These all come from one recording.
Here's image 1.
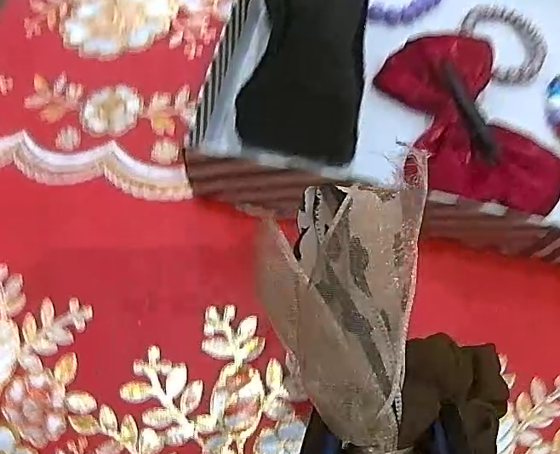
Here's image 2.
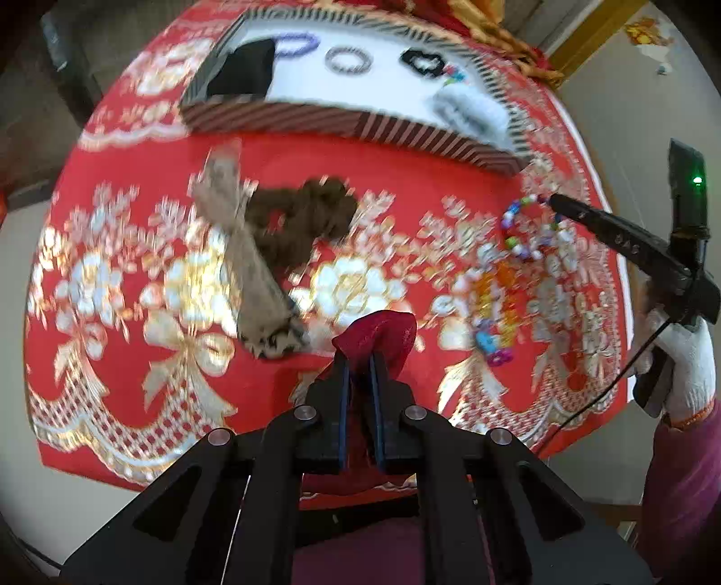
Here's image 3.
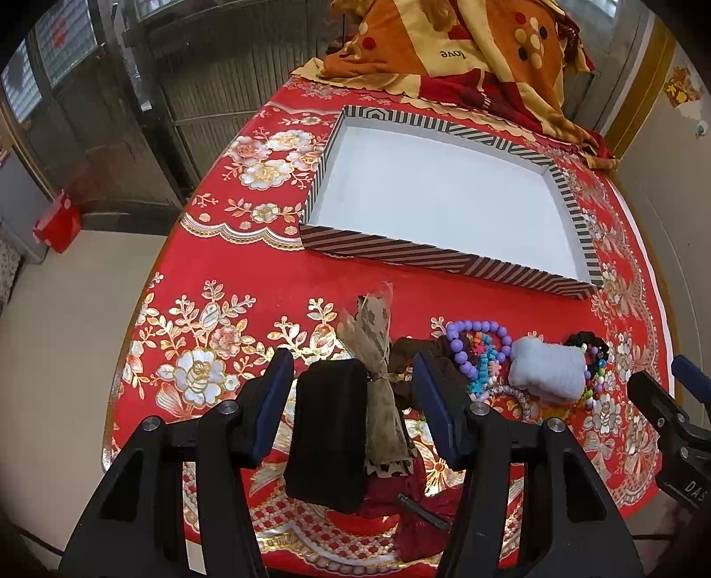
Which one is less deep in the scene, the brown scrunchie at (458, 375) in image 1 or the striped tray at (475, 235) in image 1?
The brown scrunchie.

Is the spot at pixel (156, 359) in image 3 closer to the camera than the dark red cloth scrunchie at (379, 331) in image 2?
No.

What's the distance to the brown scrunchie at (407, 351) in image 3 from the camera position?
19 cm.

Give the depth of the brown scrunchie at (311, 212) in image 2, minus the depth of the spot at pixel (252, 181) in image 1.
-4 cm.

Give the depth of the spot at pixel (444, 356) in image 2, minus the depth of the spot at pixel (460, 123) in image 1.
-4 cm.

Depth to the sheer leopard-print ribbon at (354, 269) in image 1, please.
11 cm.

